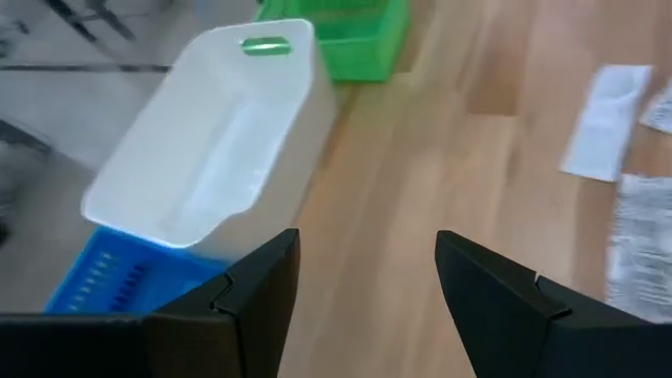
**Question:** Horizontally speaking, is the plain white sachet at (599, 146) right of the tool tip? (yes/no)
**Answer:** Yes

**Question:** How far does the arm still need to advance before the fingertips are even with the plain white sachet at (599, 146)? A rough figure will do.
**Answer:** 12 centimeters

